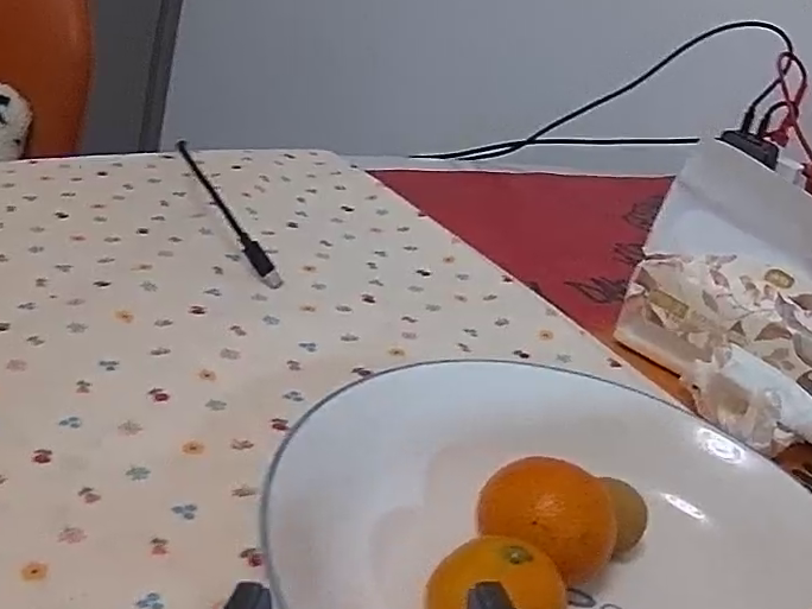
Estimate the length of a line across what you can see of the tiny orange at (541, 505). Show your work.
Physical size ≈ 4.3 cm
Opposite edges: (492, 476), (614, 550)
Size in the image = √((614 - 492)² + (550 - 476)²) = 143 px
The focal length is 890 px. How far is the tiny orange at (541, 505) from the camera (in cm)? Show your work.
Depth = focal length × physical size / size in the image = 890 × 4.3 / 143 = 26.8 cm
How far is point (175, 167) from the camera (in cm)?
53.6
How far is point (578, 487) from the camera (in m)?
0.26
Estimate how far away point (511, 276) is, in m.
0.49
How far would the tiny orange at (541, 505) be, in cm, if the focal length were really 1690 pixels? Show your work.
Depth = focal length × physical size / size in the image = 1690 × 4.3 / 143 = 50.8 cm
